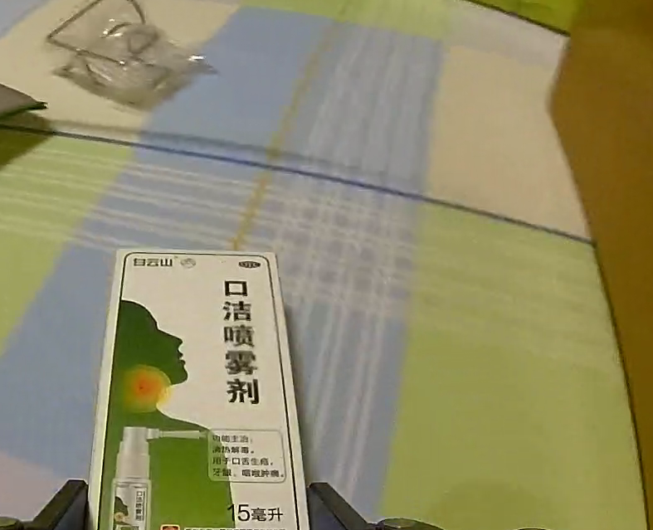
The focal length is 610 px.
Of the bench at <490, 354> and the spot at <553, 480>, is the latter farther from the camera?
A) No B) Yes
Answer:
A
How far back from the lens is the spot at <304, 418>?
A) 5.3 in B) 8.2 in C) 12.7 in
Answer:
B
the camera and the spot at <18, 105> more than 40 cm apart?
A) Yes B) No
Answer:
B
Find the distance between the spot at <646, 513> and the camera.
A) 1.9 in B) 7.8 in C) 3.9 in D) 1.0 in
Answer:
B
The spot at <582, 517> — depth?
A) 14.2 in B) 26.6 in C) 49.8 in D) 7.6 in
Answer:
D
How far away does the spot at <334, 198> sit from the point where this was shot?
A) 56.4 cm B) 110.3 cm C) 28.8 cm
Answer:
C
